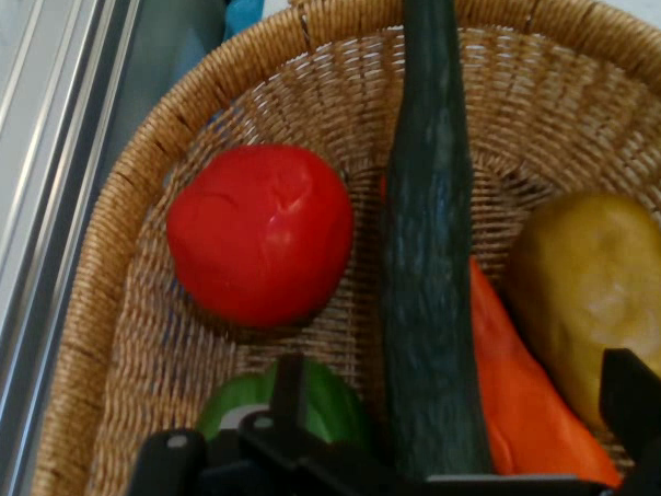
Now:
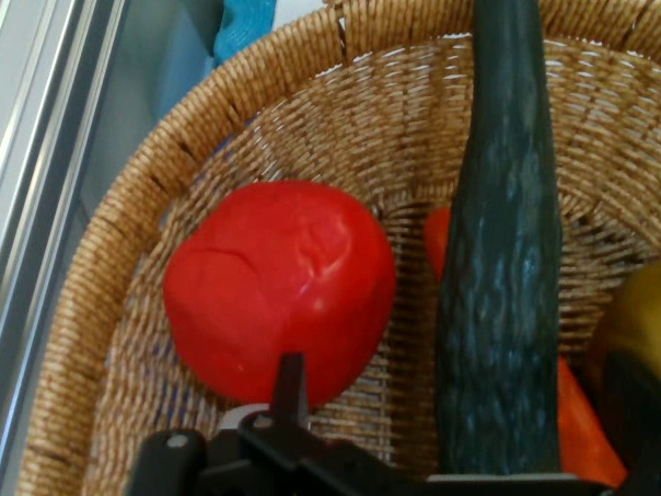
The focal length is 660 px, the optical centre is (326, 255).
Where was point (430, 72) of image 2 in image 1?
[381, 59]
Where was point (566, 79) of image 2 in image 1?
[489, 60]
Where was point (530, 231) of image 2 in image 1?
[443, 168]
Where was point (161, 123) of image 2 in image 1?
[162, 99]
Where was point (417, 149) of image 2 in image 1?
[375, 123]
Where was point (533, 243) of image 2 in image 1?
[445, 176]
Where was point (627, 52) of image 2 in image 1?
[532, 34]
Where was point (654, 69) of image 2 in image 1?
[555, 47]
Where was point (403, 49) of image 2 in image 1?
[356, 40]
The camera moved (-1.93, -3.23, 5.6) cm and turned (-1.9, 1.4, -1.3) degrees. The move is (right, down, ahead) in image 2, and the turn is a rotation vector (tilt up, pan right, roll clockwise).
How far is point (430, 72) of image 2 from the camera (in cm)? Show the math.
Same point in image 1: (381, 59)
Lens distortion: small
With the camera's turn undone = (381, 59) rotated by (1.9, -1.4, 1.3) degrees = (370, 36)
Shift in x = 370 - 430 = -60 px
Pixels from centre = 370 - 326 = 44 px
Depth = (focal length * move right - pixels from centre * move ahead) / shift = (660 * (-1.93) - 44 * 5.6) / (-60) = (-1273.8 - 246.4) / (-60) = -1520.2 / (-60) = 25.3 cm
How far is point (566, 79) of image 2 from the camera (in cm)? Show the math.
Same point in image 1: (489, 60)
Lens distortion: small
With the camera's turn undone = (489, 60) rotated by (1.9, -1.4, 1.3) degrees = (478, 41)
Shift in x = 478 - 566 = -88 px
Pixels from centre = 478 - 326 = 152 px
Depth = (focal length * move right - pixels from centre * move ahead) / shift = (660 * (-1.93) - 152 * 5.6) / (-88) = (-1273.8 - 851.2) / (-88) = -2125 / (-88) = 24.1 cm
